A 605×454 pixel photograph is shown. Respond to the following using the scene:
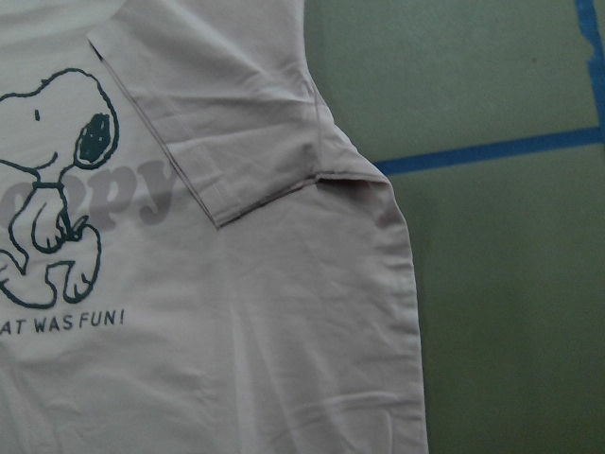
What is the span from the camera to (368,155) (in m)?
0.28

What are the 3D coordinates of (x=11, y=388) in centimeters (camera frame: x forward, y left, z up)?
(29.9, 20.1, -11.2)

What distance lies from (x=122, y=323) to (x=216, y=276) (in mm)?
72

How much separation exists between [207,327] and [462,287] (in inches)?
6.28

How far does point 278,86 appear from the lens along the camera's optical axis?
0.930 feet

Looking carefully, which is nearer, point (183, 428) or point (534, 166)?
point (534, 166)

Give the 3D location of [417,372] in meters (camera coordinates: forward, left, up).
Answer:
(0.256, -0.067, -0.086)

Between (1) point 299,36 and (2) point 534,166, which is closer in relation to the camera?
(2) point 534,166

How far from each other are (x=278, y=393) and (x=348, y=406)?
1.70 inches

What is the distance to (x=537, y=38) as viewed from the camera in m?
0.26

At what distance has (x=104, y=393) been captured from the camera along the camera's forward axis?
288mm

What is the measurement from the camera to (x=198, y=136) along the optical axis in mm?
293

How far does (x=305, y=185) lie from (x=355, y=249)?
5.1 centimetres

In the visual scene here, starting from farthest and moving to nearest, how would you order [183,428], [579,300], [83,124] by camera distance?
[83,124] > [183,428] > [579,300]

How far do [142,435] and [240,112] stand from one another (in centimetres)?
21.9

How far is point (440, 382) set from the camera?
254 mm

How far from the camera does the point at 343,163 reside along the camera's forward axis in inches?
10.29

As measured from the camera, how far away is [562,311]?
246mm

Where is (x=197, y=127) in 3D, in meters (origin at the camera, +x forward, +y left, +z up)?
(0.294, 0.072, 0.066)

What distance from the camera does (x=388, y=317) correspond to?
262 mm

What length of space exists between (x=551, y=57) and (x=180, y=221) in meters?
0.25

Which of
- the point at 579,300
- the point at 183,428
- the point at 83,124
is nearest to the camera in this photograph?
the point at 579,300

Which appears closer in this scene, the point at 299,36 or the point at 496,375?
the point at 496,375
